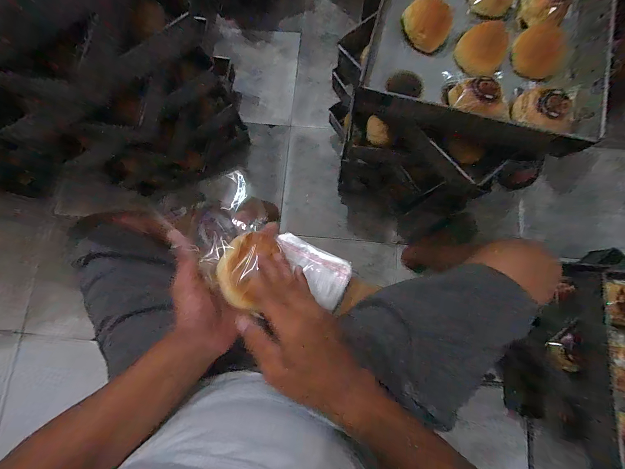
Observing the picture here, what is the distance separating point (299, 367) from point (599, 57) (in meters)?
0.727

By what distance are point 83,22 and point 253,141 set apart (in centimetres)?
52.5

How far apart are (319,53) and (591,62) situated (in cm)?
84.0

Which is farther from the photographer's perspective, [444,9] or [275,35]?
[275,35]

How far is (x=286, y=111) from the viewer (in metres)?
0.993

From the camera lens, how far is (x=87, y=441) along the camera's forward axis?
25.3cm

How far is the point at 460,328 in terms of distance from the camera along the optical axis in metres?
0.389

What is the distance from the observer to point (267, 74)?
1.018m

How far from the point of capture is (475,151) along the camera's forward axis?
1.813 feet

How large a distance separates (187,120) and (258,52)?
1.655 ft

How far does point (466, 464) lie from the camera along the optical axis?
27.6 cm

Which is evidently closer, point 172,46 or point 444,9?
point 444,9

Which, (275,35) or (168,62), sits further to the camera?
(275,35)

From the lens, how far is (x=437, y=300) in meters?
0.417

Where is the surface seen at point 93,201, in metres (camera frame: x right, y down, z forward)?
(-0.562, -0.085, 0.684)

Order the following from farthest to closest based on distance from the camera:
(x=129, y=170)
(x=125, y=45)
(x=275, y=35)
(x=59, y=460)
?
(x=275, y=35), (x=129, y=170), (x=125, y=45), (x=59, y=460)

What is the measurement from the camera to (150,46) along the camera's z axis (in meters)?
0.577

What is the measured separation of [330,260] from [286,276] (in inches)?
7.44

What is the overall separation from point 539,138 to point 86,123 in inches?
35.20

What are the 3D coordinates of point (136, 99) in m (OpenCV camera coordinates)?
(-0.408, -0.313, 0.618)

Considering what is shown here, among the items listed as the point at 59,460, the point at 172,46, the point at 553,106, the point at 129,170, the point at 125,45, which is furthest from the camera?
the point at 129,170

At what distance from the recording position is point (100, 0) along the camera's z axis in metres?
0.470

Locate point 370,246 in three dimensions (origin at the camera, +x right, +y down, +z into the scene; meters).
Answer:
(0.203, 0.043, 0.924)
